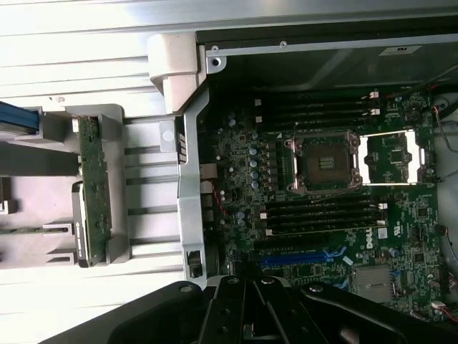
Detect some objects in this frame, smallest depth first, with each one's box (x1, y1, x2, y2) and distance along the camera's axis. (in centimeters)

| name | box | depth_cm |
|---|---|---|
| green circuit board | [78, 117, 112, 267] | 30.9 |
| blue plastic part | [0, 102, 39, 130] | 31.9 |
| blue plastic part | [323, 247, 347, 258] | 35.0 |
| green computer motherboard | [199, 88, 447, 320] | 35.3 |
| blue plastic part | [263, 252, 326, 262] | 35.3 |

